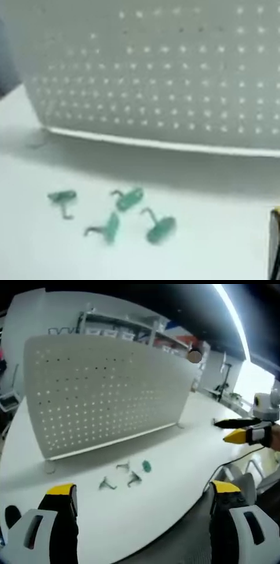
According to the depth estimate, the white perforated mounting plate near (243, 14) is 301 millimetres from the camera.
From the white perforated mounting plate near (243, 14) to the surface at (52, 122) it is 413 millimetres.
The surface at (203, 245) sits 342 millimetres from the camera.
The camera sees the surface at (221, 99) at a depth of 393 millimetres.
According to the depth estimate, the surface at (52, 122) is 566 millimetres from the camera.
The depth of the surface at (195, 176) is 432 millimetres.
